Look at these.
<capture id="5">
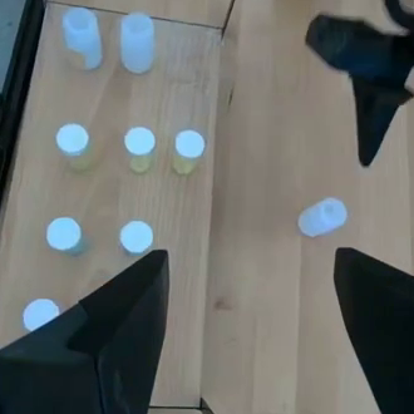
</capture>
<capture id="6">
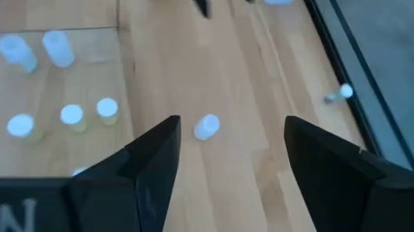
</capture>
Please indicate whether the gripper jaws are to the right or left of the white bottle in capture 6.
right
